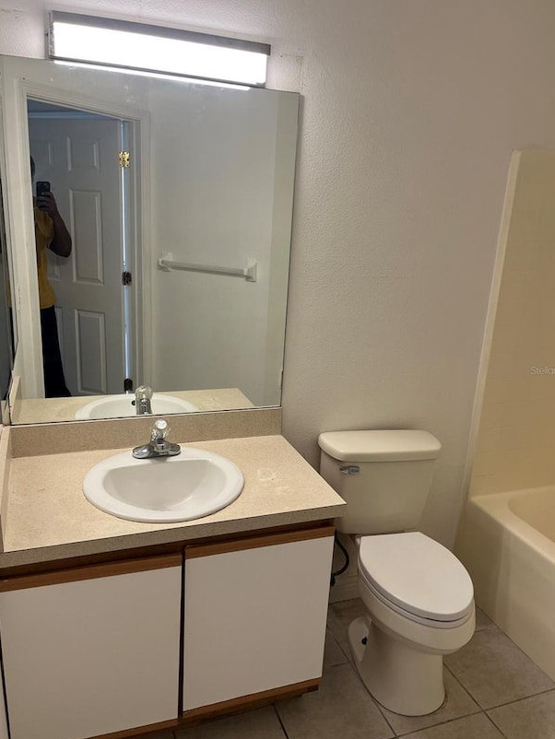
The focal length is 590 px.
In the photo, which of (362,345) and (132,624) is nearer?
(132,624)

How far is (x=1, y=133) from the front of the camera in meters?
1.51

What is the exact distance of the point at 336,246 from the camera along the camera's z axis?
1.90m

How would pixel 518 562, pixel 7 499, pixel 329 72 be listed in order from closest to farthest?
pixel 7 499 < pixel 329 72 < pixel 518 562

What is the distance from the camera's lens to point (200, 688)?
1.59 m

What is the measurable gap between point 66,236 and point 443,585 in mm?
1461

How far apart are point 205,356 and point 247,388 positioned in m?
0.18

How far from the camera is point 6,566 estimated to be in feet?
4.18

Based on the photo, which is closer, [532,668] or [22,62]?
[22,62]

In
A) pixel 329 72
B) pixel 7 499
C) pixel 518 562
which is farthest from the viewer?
pixel 518 562

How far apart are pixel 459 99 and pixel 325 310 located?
80 cm

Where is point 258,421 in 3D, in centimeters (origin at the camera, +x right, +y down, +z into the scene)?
(-6, 17, 196)

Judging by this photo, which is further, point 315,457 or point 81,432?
point 315,457

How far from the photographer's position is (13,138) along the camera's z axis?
1.52 m

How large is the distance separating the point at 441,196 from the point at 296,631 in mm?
1442

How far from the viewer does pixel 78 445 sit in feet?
5.75

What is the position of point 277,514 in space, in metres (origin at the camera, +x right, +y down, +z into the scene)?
(0.00, 0.37, 1.49)

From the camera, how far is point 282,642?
1.64 meters

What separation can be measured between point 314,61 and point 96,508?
54.6 inches

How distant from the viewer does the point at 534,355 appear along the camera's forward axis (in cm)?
229

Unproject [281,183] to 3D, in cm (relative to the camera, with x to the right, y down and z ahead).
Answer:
(1, -57, 181)

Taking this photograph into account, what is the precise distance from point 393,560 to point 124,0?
1.75 metres

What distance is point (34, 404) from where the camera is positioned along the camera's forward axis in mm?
1700
